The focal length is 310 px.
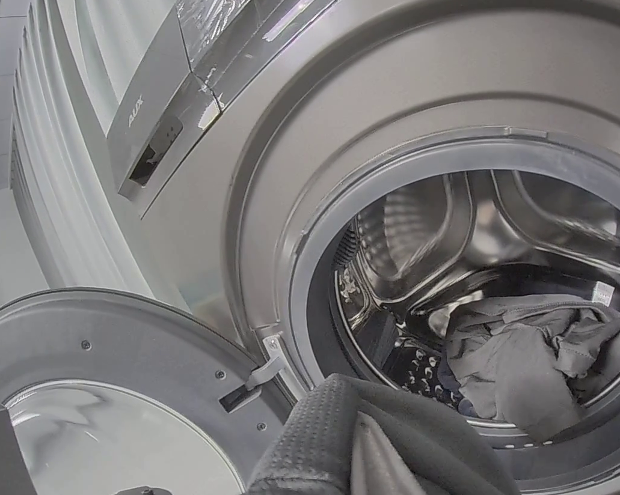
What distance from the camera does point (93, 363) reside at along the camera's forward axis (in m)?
0.251

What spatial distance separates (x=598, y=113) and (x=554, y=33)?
4.4 centimetres

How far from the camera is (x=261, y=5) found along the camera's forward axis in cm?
17.0

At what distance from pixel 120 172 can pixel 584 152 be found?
416 mm

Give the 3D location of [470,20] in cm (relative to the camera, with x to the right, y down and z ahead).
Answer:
(7.9, -11.5, 12.4)

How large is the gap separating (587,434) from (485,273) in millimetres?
271

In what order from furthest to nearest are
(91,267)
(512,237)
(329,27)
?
(91,267)
(512,237)
(329,27)

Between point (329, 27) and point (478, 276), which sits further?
point (478, 276)

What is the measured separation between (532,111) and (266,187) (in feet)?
0.607

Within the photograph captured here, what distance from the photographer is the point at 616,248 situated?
0.323m

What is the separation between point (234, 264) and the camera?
29.5 centimetres

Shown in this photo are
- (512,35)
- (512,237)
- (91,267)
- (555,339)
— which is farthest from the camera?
(91,267)

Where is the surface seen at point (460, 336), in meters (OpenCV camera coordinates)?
(0.197, 0.118, 0.374)

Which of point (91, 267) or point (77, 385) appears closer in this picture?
point (77, 385)

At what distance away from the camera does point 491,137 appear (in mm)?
143

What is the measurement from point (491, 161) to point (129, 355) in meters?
0.320

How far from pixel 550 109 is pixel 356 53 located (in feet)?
0.359

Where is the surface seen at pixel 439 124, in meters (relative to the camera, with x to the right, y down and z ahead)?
(0.071, -0.069, 0.158)

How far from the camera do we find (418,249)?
490 millimetres

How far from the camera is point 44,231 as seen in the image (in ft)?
6.086

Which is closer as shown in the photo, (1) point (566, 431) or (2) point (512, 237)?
(1) point (566, 431)

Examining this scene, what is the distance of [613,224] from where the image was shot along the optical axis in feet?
1.052

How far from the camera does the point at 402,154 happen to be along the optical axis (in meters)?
0.173
